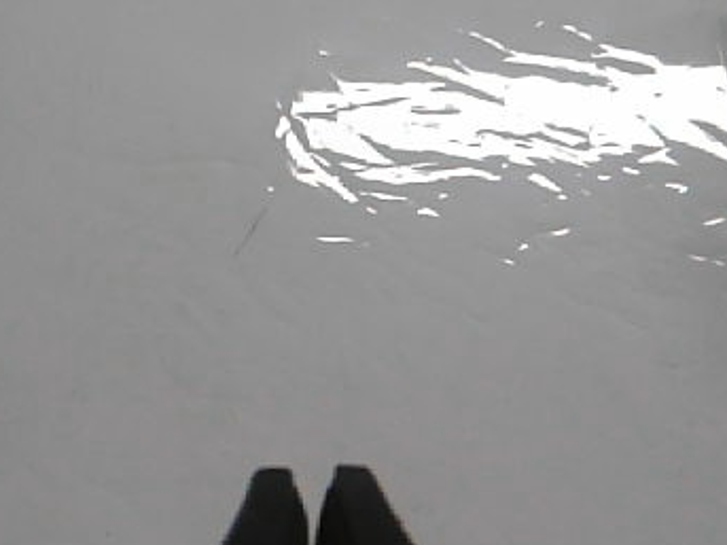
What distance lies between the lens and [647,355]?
0.291 meters

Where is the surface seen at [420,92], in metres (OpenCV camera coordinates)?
(0.017, -0.054, 0.314)

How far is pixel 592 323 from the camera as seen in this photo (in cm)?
29.3

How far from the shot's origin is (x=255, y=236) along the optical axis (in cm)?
29.3

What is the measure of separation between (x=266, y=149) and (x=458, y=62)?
66 millimetres

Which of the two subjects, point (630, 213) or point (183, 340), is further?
point (630, 213)

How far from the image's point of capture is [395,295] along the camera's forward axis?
0.953 ft

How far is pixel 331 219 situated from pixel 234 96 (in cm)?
4.9

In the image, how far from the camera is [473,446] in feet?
0.912

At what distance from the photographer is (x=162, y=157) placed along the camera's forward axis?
0.981 ft

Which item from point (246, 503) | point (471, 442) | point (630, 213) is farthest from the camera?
point (630, 213)

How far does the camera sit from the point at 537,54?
0.322 metres

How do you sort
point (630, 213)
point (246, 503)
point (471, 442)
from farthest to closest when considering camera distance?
point (630, 213)
point (471, 442)
point (246, 503)

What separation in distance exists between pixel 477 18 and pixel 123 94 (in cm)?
11.1

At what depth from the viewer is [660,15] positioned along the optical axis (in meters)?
0.331

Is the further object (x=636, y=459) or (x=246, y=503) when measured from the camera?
(x=636, y=459)

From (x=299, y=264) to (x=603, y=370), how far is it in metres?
0.087

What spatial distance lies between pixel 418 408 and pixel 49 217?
116 millimetres

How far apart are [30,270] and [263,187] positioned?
0.069 metres

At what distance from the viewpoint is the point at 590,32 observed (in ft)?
1.072

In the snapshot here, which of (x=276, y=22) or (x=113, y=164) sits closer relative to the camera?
(x=113, y=164)

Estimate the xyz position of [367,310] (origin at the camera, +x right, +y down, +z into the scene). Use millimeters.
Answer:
(1, 10, 288)

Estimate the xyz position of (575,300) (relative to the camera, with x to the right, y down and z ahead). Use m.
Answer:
(0.059, 0.008, 0.295)
